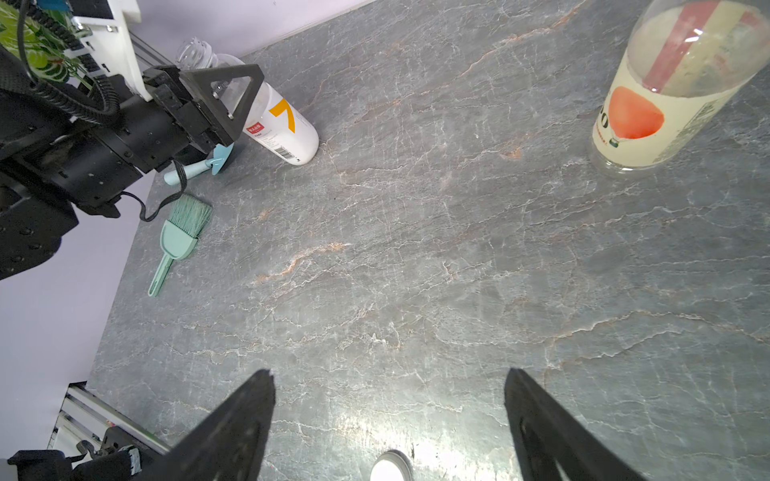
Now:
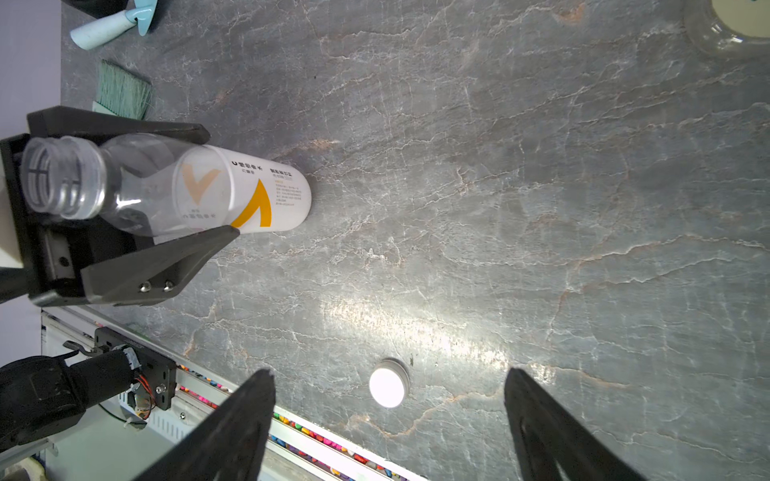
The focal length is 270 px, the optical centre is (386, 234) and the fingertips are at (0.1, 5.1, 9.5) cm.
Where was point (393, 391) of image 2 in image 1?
out of view
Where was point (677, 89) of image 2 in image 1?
[597, 199]
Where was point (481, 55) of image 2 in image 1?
[454, 181]
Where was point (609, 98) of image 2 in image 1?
[549, 207]
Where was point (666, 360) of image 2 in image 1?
[656, 439]
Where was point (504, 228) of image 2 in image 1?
[485, 310]
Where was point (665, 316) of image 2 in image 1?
[641, 390]
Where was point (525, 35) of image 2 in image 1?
[483, 168]
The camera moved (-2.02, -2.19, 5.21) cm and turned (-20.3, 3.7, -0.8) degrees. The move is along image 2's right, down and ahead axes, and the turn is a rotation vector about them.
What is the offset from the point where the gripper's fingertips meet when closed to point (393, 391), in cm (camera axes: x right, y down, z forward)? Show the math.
In image 1: out of view, so can't triangulate
Depth ≈ 26.3 cm
Right of the camera ≈ 0.6 cm
Down from the camera ≈ 14.3 cm
Offset = (right, down, depth) - fingertips = (0.6, 14.3, 26.3) - (0.1, 5.1, 9.5) = (0.5, 9.2, 16.8) cm
Is that point where the fingertips would close? no
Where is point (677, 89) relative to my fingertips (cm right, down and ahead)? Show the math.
In image 1: (597, 199)
Lens distortion: small
With the camera's turn undone = (597, 199) rotated by (20.3, -3.7, 0.8) degrees = (593, 100)
Parallax in x = 593 - 677 = -84 px
Pixels from centre = 593 - 386 = 207 px
Depth = (focal length * move right - pixels from centre * move ahead) / parallax = (270 * (-2.02) - 207 * 5.21) / (-84) = (-545.4 - 1078.47) / (-84) = -1623.87 / (-84) = 19.3 cm
Right of the camera ≈ 20.9 cm
Down from the camera ≈ -9.6 cm
Offset = (right, down, depth) - fingertips = (20.9, -9.6, 19.3) - (0.1, 5.1, 9.5) = (20.8, -14.7, 9.8) cm
Is that point where the fingertips would close? no
